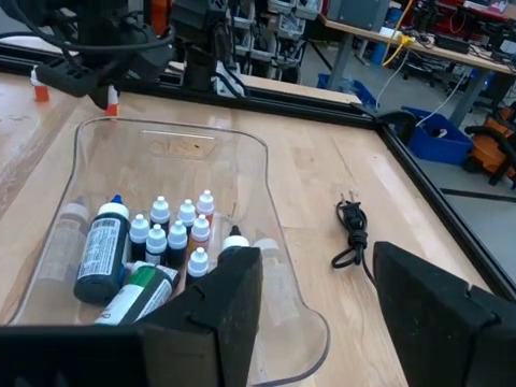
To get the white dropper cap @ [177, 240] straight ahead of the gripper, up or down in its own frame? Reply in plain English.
In the gripper frame, the vertical direction toward the white dropper cap @ [177, 240] is down.
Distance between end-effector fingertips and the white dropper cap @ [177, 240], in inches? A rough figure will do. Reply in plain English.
The Euclidean distance from the gripper fingertips to the white dropper cap @ [177, 240] is 9 inches.
